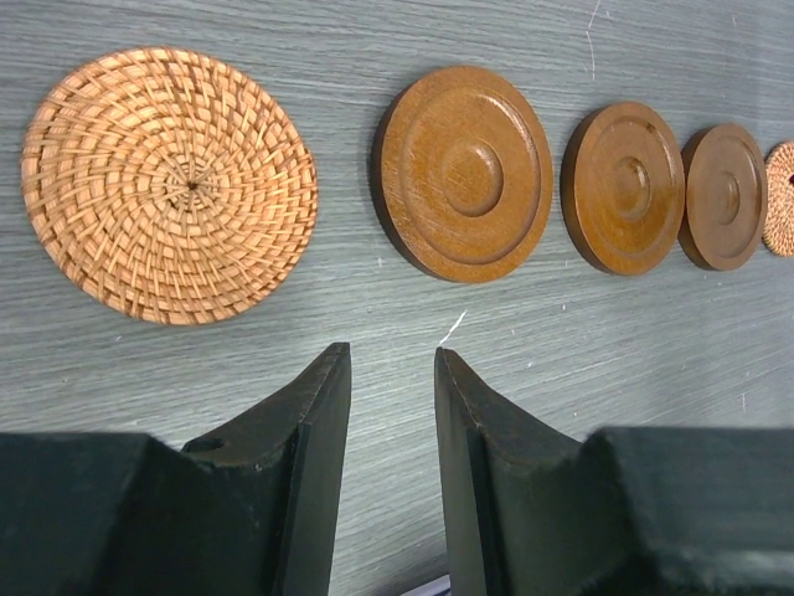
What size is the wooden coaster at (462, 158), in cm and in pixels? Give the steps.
Real size: about 10.6 cm
Edges: (462, 67), (462, 281)
Size in the image = 281 - 67 = 214 px
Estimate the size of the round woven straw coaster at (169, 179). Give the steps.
Real size: about 10.4 cm
Edges: (88, 290), (247, 78)
Size in the image = sqrt((247 - 88)^2 + (290 - 78)^2) = 265 px
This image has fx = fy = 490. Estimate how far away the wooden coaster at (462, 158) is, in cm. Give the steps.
Depth = focal length * real size / size in the image = 490 * 10.6 / 214 = 24.3 cm
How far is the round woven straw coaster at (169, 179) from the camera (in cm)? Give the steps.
Depth = focal length * real size / size in the image = 490 * 10.4 / 265 = 19.2 cm
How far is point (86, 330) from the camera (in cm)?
18.2
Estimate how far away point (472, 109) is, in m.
0.247
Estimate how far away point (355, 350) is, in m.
0.236
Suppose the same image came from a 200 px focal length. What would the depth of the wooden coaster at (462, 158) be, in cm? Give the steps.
Depth = focal length * real size / size in the image = 200 * 10.6 / 214 = 9.9 cm
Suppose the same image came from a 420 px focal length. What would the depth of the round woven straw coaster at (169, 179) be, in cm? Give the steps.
Depth = focal length * real size / size in the image = 420 * 10.4 / 265 = 16.5 cm
